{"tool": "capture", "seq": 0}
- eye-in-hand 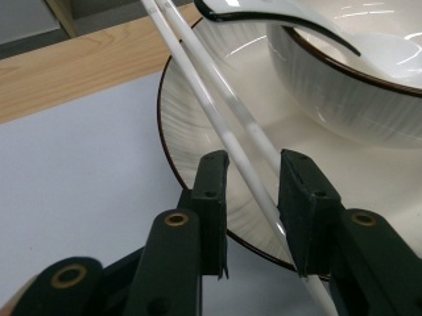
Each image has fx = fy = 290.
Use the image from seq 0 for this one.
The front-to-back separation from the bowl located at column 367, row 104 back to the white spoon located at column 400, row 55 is 2.0 inches.
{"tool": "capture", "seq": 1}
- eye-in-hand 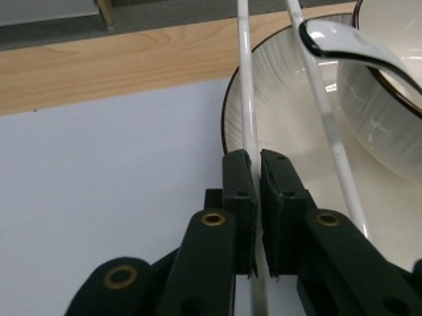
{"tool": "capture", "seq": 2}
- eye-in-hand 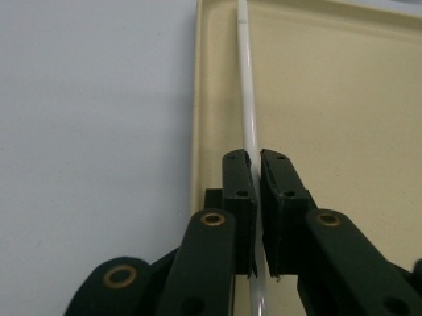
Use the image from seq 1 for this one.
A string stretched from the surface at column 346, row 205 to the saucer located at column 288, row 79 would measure 3.4 inches.
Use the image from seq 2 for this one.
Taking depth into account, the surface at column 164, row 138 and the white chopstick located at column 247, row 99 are 1.8 inches apart.
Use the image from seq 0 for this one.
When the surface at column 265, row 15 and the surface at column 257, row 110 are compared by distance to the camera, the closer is the surface at column 265, row 15.
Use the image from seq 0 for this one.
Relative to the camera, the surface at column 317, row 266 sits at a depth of 3.0 inches.
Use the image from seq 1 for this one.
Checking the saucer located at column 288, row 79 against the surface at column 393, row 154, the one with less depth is the surface at column 393, row 154.
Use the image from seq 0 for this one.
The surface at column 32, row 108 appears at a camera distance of 8.6 inches.
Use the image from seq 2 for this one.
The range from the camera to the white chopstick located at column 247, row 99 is 5.7 inches.
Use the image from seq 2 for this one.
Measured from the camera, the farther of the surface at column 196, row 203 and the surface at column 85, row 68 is the surface at column 85, row 68.
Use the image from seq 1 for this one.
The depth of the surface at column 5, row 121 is 7.5 inches.
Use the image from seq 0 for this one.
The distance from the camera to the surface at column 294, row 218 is 3.3 inches.
